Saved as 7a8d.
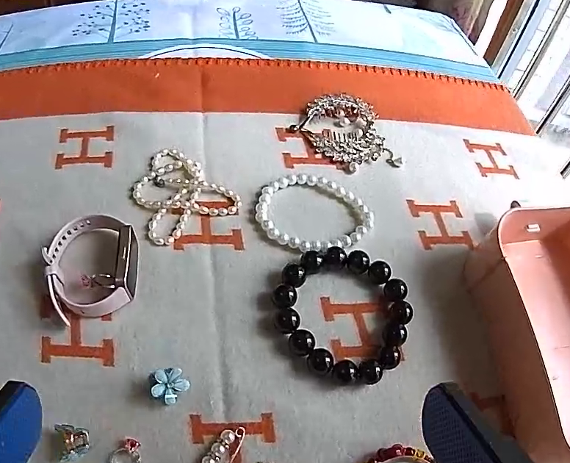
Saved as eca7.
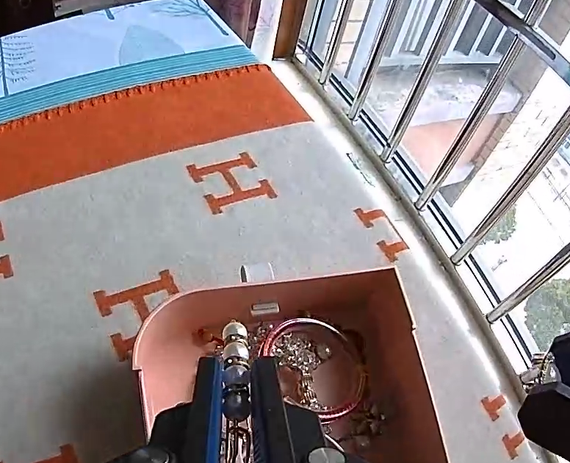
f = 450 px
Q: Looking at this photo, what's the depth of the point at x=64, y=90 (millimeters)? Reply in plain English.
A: The distance from the camera to the point at x=64, y=90 is 327 millimeters.
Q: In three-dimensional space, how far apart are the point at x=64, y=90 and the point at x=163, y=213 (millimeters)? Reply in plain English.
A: The 3D distance between the point at x=64, y=90 and the point at x=163, y=213 comes to 157 millimeters.
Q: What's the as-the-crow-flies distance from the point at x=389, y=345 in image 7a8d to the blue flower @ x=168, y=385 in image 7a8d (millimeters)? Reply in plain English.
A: The actual distance between the point at x=389, y=345 in image 7a8d and the blue flower @ x=168, y=385 in image 7a8d is close to 129 millimeters.
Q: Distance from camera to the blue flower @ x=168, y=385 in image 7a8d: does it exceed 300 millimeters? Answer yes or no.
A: No
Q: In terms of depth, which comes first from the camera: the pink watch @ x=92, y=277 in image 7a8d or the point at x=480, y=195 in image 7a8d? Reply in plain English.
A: Between the pink watch @ x=92, y=277 in image 7a8d and the point at x=480, y=195 in image 7a8d, the one closer to the camera is the pink watch @ x=92, y=277 in image 7a8d.
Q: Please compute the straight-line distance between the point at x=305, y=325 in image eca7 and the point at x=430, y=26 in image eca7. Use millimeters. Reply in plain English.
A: A straight line from the point at x=305, y=325 in image eca7 to the point at x=430, y=26 in image eca7 would be 658 millimeters long.
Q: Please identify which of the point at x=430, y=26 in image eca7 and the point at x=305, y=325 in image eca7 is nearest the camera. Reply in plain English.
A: For the point at x=430, y=26 in image eca7 versus the point at x=305, y=325 in image eca7, closer to the camera is the point at x=305, y=325 in image eca7.
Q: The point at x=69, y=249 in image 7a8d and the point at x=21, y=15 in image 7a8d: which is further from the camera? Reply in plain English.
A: Of the point at x=69, y=249 in image 7a8d and the point at x=21, y=15 in image 7a8d, the more distant from the viewpoint is the point at x=21, y=15 in image 7a8d.
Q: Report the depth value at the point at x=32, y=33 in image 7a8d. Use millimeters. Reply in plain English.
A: Along the camera's viewing axis, the point at x=32, y=33 in image 7a8d is 403 millimeters out.
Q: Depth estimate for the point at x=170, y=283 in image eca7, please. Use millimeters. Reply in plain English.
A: The point at x=170, y=283 in image eca7 has a depth from the camera of 250 millimeters.
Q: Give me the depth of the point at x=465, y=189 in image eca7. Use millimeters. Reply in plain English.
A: From where the picture was taken, the point at x=465, y=189 in image eca7 is about 705 millimeters away.
